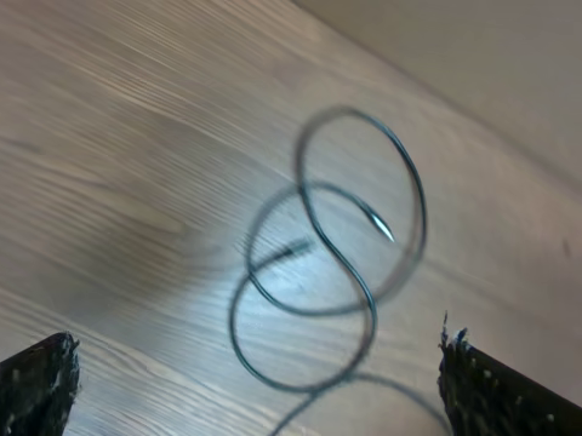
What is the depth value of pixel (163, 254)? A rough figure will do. I'd say 14 inches.
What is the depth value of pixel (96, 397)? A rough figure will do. I'd say 14 inches.
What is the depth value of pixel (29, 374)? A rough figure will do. I'd say 3 inches.
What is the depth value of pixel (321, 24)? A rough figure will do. I'd say 16 inches.
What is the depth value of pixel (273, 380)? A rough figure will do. I'd say 15 inches.
